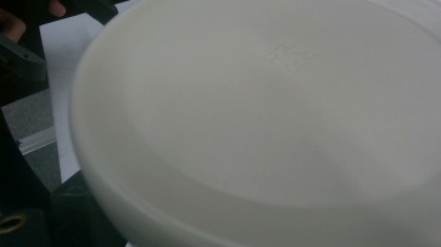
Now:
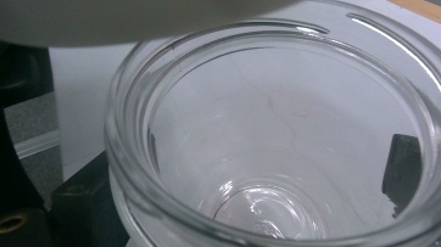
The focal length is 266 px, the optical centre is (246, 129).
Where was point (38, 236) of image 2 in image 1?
on the gripper
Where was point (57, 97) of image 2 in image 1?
[52, 89]
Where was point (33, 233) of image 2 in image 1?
on the gripper
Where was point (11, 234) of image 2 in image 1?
on the gripper
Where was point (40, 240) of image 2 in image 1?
on the gripper
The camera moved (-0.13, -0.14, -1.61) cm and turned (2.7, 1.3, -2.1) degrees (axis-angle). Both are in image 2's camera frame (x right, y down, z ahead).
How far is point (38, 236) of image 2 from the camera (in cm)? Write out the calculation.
Match in image 1: it moves with the camera, so can't triangulate
Estimated depth ≈ 5.4 cm
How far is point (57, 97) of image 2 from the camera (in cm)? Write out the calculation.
Match in image 1: (52, 89)
Lens distortion: small
Without the rotation = (52, 89) rotated by (-2.7, -1.3, 2.1) degrees = (45, 94)
Parallax in x = 45 - 57 = -12 px
Pixels from centre = 45 - 246 = -201 px
Depth = (focal length · move right - pixels from centre · move ahead) / parallax = (266 · (-0.13) - (-201) · (-1.61)) / (-12) = (-34.58 - 323.61) / (-12) = -358.19 / (-12) = 29.8 cm
